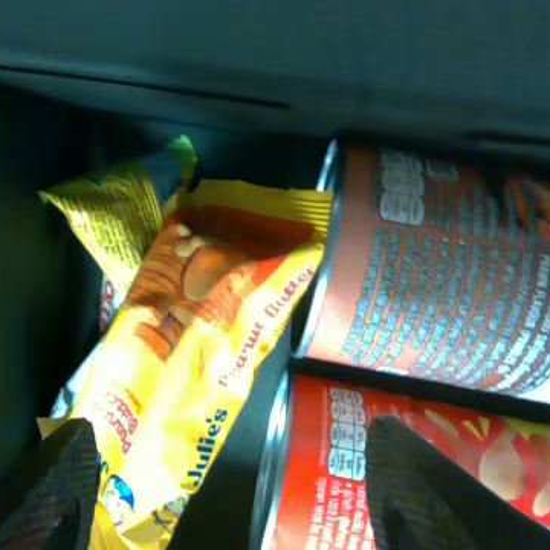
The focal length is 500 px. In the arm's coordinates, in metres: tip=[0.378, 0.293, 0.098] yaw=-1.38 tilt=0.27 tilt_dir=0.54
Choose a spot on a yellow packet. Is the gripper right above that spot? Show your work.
Yellow packet: pixel (231, 265)
Spot straight below the gripper: (239, 371)
Gap right in the picture ≈ -0.003 m
Gap up in the picture ≈ 0.029 m
Picture right, in the arm's axes = (cos(yaw), sin(yaw)) = (cos(-1.38), sin(-1.38)) = (0.190, -0.982)
Picture up, in the arm's axes = (-sin(yaw), cos(yaw)) = (0.982, 0.190)
Move = gap right · picture right + gap up · picture up = -0.003 · (0.190, -0.982) + 0.029 · (0.982, 0.190) = (0.028, 0.008) m
Target = tip + move = (0.378, 0.293) + (0.028, 0.008) = (0.406, 0.301) m
Distance to move = √(0.028² + 0.008²) = 0.029 m
Lined up (within 0.02 m)? 0.029 ≥ 0.02, so no
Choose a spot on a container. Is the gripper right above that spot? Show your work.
Container: pixel (546, 468)
Spot straight below the gripper: (239, 371)
Gap right in the picture ≈ 0.089 m
Gap up in the picture ≈ -0.030 m
Picture right, in the arm's axes = (cos(yaw), sin(yaw)) = (cos(-1.38), sin(-1.38)) = (0.190, -0.982)
Picture up, in the arm's axes = (-sin(yaw), cos(yaw)) = (0.982, 0.190)
Move = gap right · picture right + gap up · picture up = 0.089 · (0.190, -0.982) + (-0.030) · (0.982, 0.190) = (-0.013, -0.093) m
Target = tip + move = (0.378, 0.293) + (-0.013, -0.093) = (0.365, 0.200) m
Distance to move = √((-0.013)² + (-0.093)²) = 0.094 m
Lined up (within 0.02 m)? 0.094 ≥ 0.02, so no
